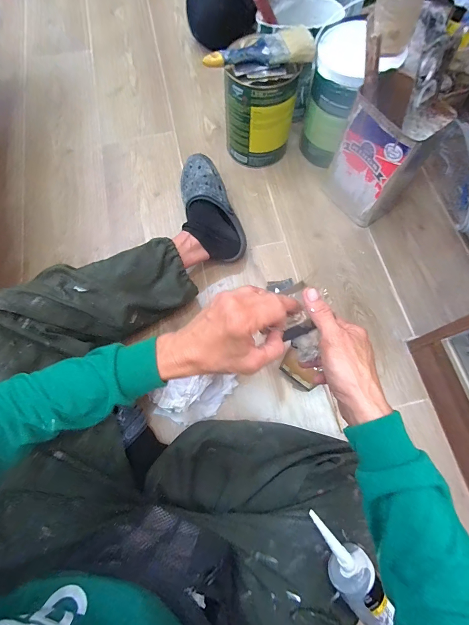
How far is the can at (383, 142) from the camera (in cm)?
62.7
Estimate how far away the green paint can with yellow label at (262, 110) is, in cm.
69.5
